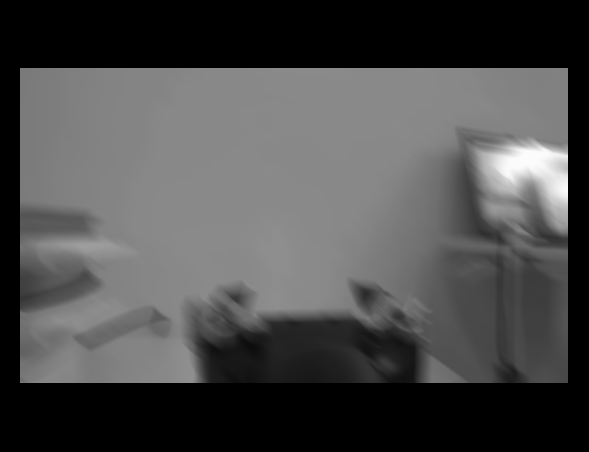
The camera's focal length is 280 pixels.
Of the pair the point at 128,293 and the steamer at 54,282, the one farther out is the point at 128,293.
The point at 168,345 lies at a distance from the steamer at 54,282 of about 0.291 metres.
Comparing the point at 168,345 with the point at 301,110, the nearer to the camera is the point at 168,345.
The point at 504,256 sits 0.493 metres from the camera.
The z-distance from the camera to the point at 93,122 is 0.522 metres.
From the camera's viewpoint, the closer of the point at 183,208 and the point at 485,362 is the point at 183,208.
